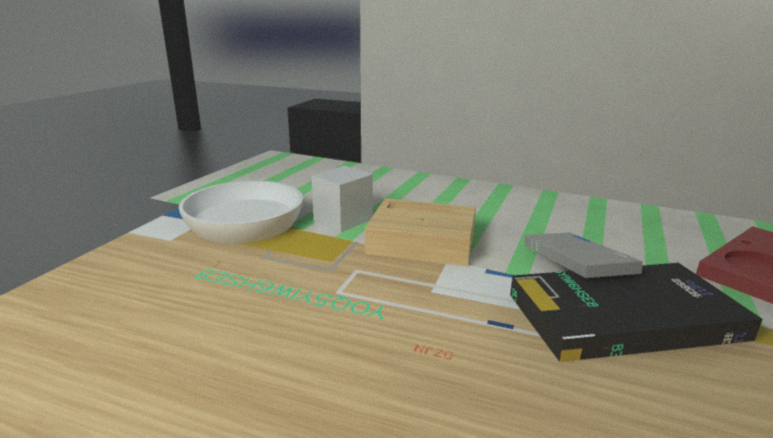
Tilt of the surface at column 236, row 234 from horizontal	67°
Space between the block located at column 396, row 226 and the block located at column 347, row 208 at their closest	13 mm
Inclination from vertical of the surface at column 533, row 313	0°
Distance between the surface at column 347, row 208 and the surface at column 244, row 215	104 mm
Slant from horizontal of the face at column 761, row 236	0°
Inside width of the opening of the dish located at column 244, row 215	106 mm
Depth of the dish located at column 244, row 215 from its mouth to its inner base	18 mm
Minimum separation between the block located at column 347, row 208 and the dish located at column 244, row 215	9 mm
